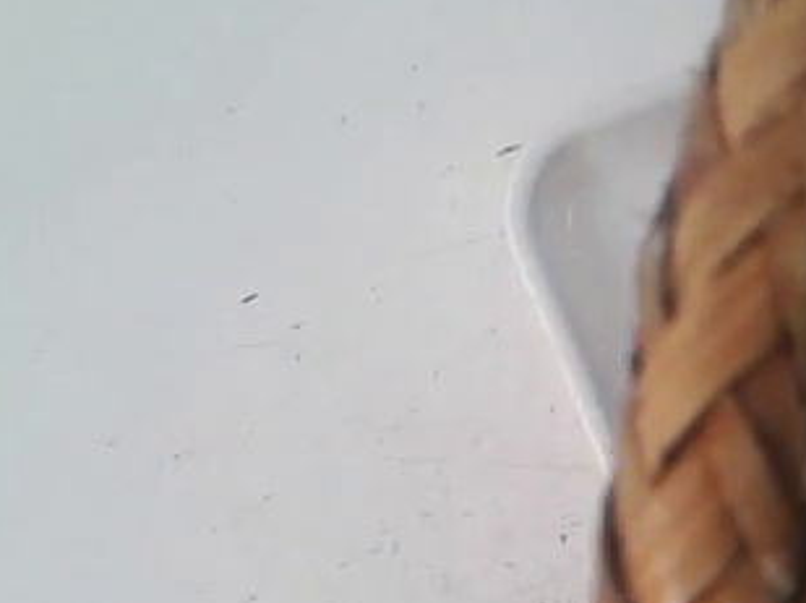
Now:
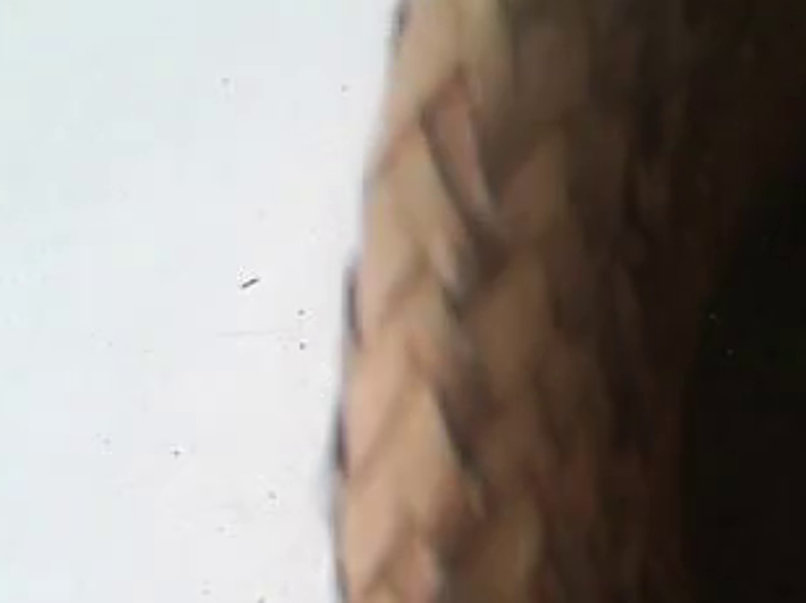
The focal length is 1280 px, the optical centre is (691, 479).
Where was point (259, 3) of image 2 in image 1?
[265, 40]
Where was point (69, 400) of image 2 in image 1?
[76, 405]
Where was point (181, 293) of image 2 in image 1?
[184, 307]
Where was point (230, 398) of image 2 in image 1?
[229, 405]
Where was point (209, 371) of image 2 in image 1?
[210, 381]
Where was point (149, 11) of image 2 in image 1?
[162, 45]
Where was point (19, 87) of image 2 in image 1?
[37, 112]
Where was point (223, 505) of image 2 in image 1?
[219, 506]
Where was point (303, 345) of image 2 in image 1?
[299, 358]
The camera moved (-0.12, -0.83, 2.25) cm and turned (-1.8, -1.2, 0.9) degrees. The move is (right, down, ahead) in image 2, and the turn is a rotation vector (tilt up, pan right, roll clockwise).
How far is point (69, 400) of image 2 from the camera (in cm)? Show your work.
In image 1: (76, 405)
Lens distortion: small
Corrected for the turn = (76, 405) rotated by (1.8, 1.2, -0.9) degrees = (106, 375)
Shift in x = 106 − 69 = 37 px
Pixels from centre = 106 − 691 = -585 px
Depth = (focal length × move right − pixels from centre × move ahead) / shift = (1280 × (-0.12) − (-585) × 2.25) / 37 = (-153.6 − (-1316.25)) / 37 = 1162.65 / 37 = 31.4 cm
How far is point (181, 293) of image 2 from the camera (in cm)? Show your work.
In image 1: (184, 307)
Lens distortion: small
Corrected for the turn = (184, 307) rotated by (1.8, 1.2, -0.9) degrees = (210, 275)
Shift in x = 210 − 181 = 29 px
Pixels from centre = 210 − 691 = -481 px
Depth = (focal length × move right − pixels from centre × move ahead) / shift = (1280 × (-0.12) − (-481) × 2.25) / 29 = (-153.6 − (-1082.25)) / 29 = 928.65 / 29 = 32.0 cm
